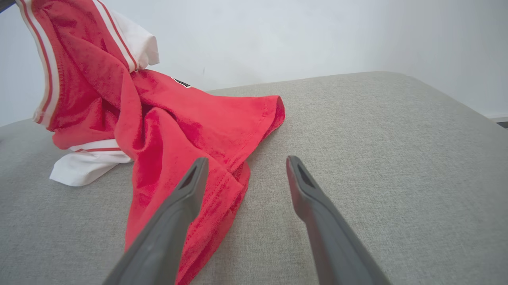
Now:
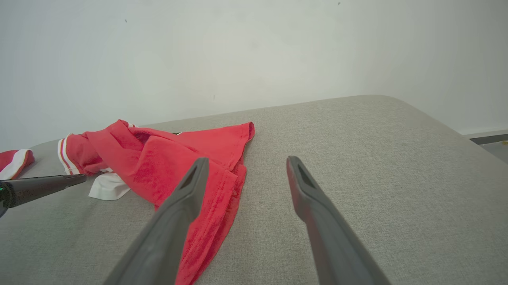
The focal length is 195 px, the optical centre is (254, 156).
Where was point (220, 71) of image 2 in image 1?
[209, 40]
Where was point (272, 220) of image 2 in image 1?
[266, 221]
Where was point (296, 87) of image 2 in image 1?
[295, 62]
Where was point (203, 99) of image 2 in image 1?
[190, 75]
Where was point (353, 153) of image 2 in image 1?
[368, 136]
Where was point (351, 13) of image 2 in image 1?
out of view
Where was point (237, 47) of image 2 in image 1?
[228, 11]
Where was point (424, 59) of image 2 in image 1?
[437, 35]
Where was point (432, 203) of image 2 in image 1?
[469, 199]
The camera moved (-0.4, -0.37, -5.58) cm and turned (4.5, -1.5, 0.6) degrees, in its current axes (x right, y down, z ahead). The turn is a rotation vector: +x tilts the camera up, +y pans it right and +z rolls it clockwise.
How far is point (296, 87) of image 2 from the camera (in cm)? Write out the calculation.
Match in image 1: (295, 62)
Lens distortion: small
Corrected for the turn = (295, 62) rotated by (-4.5, 1.5, -0.6) degrees = (298, 79)
Parallax in y = 79 - 87 = -8 px, too small to triangulate
Depth ≈ 62.0 cm
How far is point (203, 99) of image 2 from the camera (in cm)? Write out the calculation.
Match in image 1: (190, 75)
Lens distortion: small
Corrected for the turn = (190, 75) rotated by (-4.5, 1.5, -0.6) degrees = (197, 94)
Parallax in x = 197 - 203 = -6 px, too small to triangulate
Depth ≈ 63.8 cm
